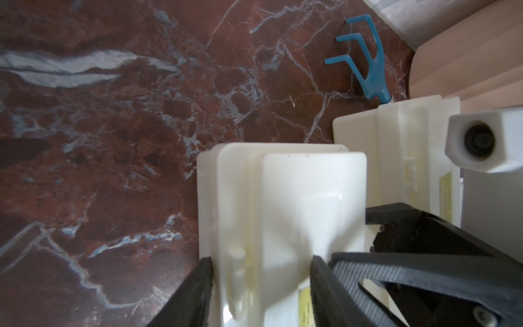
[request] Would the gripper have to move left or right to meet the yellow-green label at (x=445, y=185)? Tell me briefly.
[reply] Confirmed: right.
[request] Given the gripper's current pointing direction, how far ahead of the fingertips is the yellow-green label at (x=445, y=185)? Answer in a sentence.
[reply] It's 92 mm.
